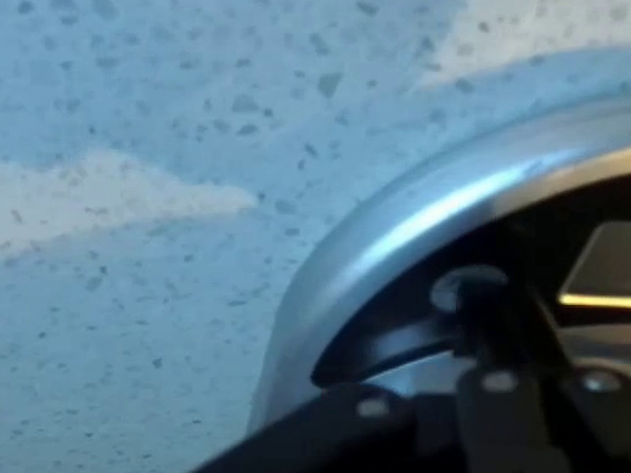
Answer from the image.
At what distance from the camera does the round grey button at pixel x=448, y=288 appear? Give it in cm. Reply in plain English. That's 16.9cm.
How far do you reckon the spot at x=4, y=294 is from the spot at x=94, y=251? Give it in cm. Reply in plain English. ~2.6cm
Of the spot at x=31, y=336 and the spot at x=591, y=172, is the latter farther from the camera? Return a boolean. False
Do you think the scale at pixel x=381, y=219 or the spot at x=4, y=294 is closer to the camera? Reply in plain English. Pretty sure it's the scale at pixel x=381, y=219.
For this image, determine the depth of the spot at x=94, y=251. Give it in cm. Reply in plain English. The depth is 18.7cm.
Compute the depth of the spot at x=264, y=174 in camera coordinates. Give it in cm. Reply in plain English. About 17.3cm.
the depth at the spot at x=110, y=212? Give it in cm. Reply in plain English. That's 17.8cm.
